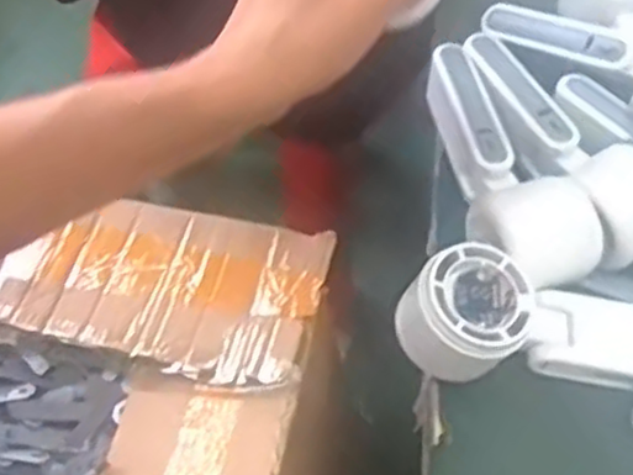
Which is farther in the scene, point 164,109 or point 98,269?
point 98,269

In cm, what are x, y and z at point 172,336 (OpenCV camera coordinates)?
(-12.0, 8.2, 70.9)

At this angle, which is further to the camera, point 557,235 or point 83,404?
point 83,404

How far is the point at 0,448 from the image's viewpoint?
720mm

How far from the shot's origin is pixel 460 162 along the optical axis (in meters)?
0.50

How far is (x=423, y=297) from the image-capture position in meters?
0.41

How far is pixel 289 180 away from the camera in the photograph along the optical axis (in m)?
0.88

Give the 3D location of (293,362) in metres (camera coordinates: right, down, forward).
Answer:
(-0.019, 0.098, 0.679)

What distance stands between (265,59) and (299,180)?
1.568ft

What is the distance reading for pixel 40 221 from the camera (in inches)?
15.69

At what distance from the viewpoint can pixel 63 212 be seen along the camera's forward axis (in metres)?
0.40

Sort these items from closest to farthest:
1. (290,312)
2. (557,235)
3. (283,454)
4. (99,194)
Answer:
(99,194) → (557,235) → (283,454) → (290,312)

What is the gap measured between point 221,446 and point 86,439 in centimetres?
12.7

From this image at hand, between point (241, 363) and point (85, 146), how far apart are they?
0.34 metres

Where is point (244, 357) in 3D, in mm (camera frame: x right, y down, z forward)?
(-58, 96, 692)

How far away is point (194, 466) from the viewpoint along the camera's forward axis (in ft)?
2.16

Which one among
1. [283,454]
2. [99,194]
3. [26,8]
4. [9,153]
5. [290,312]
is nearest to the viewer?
[9,153]

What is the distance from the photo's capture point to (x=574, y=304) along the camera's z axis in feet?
1.48

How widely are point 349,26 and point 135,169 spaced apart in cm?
12.0

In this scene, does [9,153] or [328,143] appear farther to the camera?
[328,143]

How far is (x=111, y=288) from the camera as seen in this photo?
73.9cm

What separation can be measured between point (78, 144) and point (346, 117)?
1.576 feet

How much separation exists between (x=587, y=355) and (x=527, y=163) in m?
0.12
